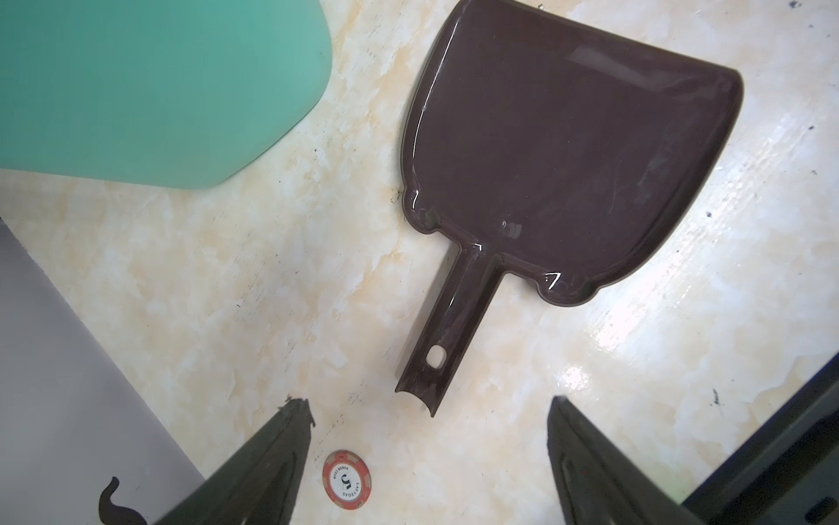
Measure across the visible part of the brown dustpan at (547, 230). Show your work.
Actual span: about 14.7 cm
Edge pixels: (402, 185), (645, 261)
Apparent span = sqrt((645 - 402)^2 + (261 - 185)^2) = 255 px
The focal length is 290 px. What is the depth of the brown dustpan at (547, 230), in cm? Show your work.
Depth = focal length * actual span / apparent span = 290 * 14.7 / 255 = 16.7 cm
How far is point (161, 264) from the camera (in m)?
0.268
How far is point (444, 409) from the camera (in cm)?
20.3
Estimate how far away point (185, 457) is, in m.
0.268
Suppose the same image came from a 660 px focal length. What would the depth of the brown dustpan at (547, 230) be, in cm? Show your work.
Depth = focal length * actual span / apparent span = 660 * 14.7 / 255 = 38.0 cm
